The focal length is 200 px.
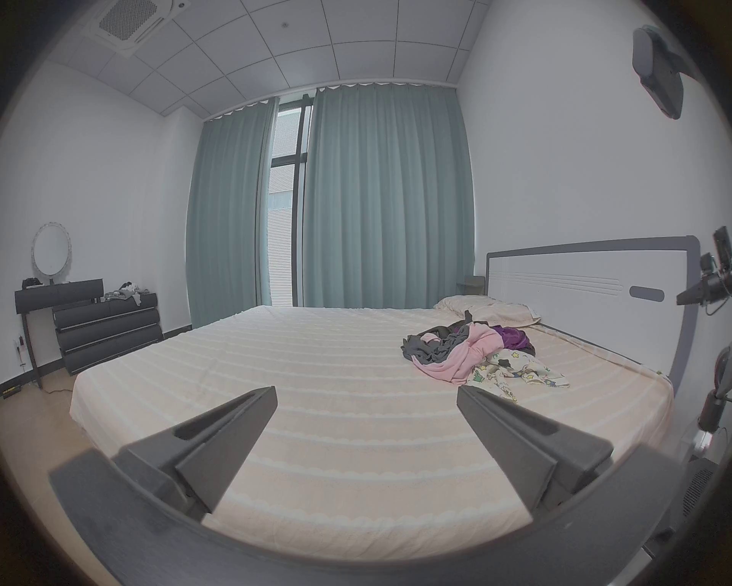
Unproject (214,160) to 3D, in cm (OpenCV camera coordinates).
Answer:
(-189.8, -166.5, 180.7)

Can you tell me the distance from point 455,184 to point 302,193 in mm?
1568

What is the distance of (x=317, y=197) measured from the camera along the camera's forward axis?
180.2 centimetres

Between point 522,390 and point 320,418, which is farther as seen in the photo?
point 522,390

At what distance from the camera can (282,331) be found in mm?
960

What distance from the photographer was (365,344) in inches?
31.94

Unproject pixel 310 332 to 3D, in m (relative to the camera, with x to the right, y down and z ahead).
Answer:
(-0.279, 0.200, 0.961)

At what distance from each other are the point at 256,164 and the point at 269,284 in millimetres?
1366

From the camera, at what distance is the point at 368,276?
184.7cm

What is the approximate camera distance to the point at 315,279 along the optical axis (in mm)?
1894

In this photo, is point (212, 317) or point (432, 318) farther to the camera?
point (212, 317)

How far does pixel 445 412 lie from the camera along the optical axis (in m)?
0.380

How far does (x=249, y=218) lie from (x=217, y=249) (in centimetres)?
57.5

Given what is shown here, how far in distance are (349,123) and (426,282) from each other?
1851 mm

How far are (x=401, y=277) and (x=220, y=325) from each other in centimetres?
148.6

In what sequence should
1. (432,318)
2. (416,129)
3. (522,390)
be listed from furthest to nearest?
1. (416,129)
2. (432,318)
3. (522,390)

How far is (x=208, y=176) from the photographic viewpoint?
1.836 meters

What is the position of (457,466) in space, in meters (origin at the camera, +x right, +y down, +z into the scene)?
(0.150, 0.285, 0.239)

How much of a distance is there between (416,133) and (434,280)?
153.0cm

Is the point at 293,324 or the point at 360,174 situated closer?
the point at 293,324

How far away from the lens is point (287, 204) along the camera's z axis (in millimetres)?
1928

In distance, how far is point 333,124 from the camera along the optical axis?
1.693 meters

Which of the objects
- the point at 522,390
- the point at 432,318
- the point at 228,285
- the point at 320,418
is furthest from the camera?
the point at 228,285
